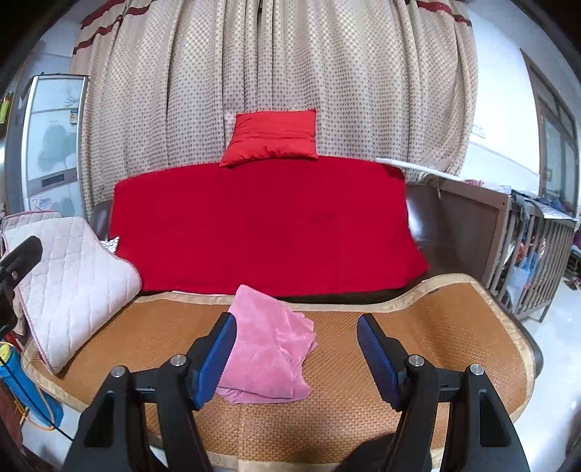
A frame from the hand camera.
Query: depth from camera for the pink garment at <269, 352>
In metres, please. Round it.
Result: Approx. 0.40 m
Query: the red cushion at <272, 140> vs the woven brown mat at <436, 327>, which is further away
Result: The red cushion
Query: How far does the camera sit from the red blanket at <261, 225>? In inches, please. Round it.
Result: Approx. 34 in
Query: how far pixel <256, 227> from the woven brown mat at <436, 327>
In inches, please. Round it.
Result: Approx. 28 in
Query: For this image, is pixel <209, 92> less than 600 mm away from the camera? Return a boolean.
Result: False
